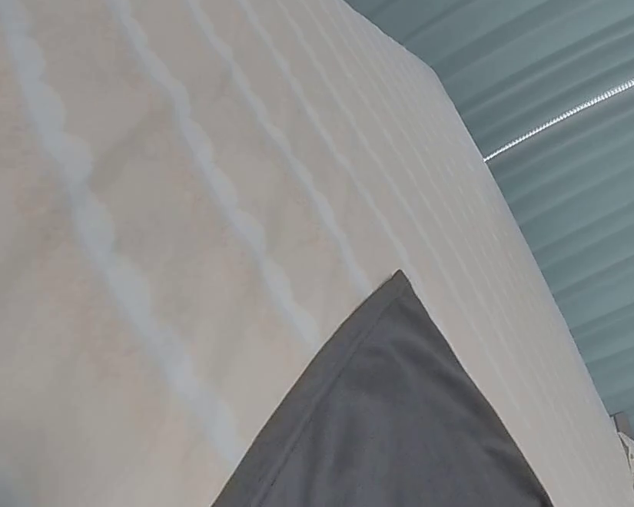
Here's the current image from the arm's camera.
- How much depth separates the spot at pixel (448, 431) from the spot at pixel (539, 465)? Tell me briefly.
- Approximately 110 mm.
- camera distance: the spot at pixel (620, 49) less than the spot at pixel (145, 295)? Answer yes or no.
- No
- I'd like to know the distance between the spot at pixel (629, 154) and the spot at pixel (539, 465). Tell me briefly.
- Best guess: 1355 mm.
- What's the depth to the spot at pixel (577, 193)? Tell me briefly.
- About 1301 mm from the camera.
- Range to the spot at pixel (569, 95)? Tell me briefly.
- 1255 mm from the camera.
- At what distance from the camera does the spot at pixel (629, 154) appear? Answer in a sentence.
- It's 1177 mm away.
